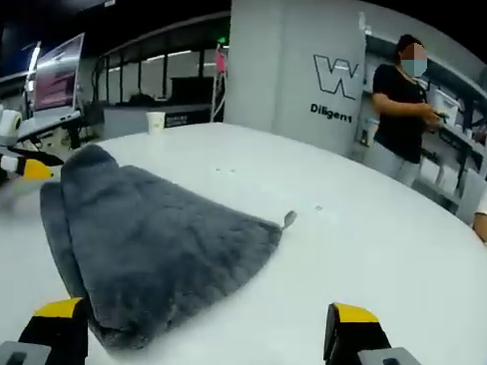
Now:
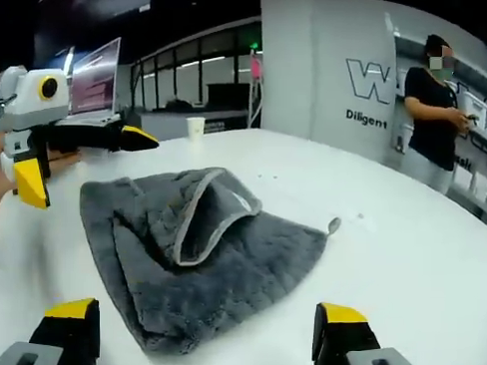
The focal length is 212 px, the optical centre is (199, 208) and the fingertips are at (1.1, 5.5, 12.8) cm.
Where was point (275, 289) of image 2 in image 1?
[227, 282]
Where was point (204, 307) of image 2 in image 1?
[156, 302]
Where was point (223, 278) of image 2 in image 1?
[174, 273]
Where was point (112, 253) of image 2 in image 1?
[69, 253]
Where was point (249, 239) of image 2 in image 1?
[203, 234]
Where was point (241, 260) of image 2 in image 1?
[193, 255]
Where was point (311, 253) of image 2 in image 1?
[266, 246]
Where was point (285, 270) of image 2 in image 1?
[238, 264]
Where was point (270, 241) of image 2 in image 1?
[224, 235]
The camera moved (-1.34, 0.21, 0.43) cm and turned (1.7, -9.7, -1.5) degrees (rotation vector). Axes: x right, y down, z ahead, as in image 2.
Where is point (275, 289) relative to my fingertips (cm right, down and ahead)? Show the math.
Same point in image 1: (227, 282)
Lens distortion: too large to triangulate
Estimated depth ≈ 17.9 cm
Right of the camera ≈ 7.2 cm
Down from the camera ≈ 7.6 cm
From the fingertips = (right, down, depth) − fingertips = (7.2, 7.6, 17.9) − (1.1, 5.5, 12.8) = (6.1, 2.1, 5.1) cm
Between the fingers? no
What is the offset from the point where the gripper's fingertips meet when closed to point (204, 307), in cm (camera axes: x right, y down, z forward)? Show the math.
Same point in image 1: (156, 302)
Lens distortion: too large to triangulate
Estimated depth ≈ 13.5 cm
Right of the camera ≈ 0.3 cm
Down from the camera ≈ 6.9 cm
From the fingertips = (right, down, depth) − fingertips = (0.3, 6.9, 13.5) − (1.1, 5.5, 12.8) = (-0.8, 1.4, 0.7) cm
Between the fingers? maybe
